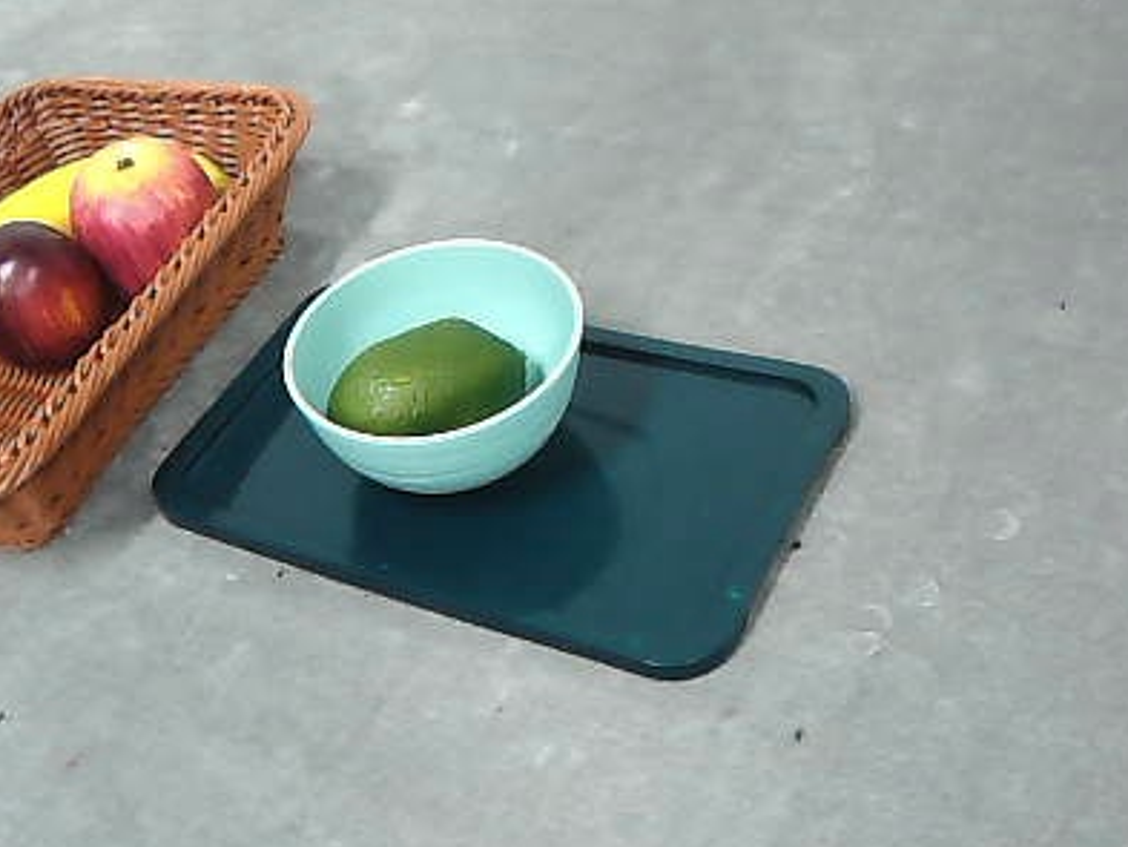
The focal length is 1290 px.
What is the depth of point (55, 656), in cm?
52.1
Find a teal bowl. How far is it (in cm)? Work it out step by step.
Position in the image: (506, 297)
Opposite edges: (282, 366), (578, 366)
Span in pixels = 578 − 282 = 296 px
Real span ≈ 11.6 cm
Distance = focal length × real span / span in pixels = 1290 × 11.6 / 296 = 50.6 cm
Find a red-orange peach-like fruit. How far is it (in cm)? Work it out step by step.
Position in the image: (139, 202)
Opposite edges: (93, 254), (182, 145)
Span in pixels = √((182 − 93)² + (254 − 145)²) = 141 px
Real span ≈ 6.4 cm
Distance = focal length × real span / span in pixels = 1290 × 6.4 / 141 = 58.6 cm
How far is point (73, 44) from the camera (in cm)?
87.1
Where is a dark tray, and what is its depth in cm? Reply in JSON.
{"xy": [664, 509], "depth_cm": 50.3}
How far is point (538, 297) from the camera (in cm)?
52.7
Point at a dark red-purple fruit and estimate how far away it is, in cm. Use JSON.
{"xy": [38, 291], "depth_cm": 56.8}
